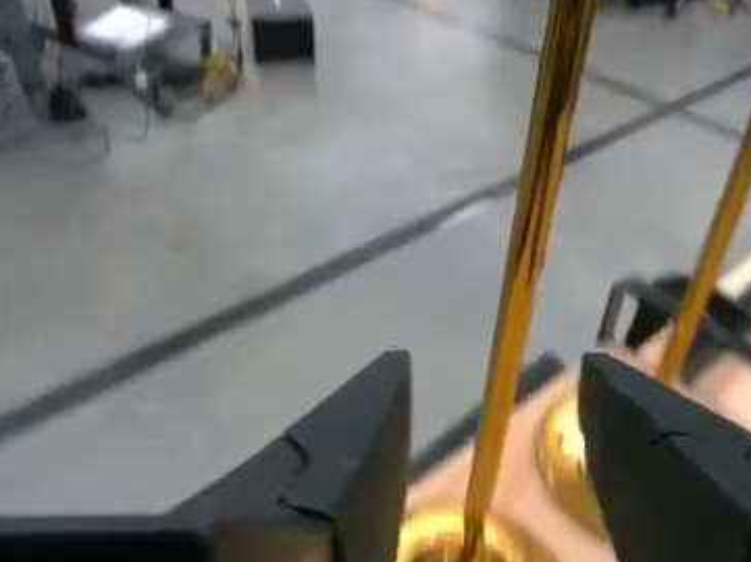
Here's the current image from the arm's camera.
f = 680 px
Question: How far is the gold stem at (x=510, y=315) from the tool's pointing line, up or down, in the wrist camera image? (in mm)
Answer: Up by 5 millimeters.

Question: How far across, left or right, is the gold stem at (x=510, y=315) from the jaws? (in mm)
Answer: Right by 3 millimeters.

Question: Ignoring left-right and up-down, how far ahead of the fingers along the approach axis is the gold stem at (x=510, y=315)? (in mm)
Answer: 14 millimeters.

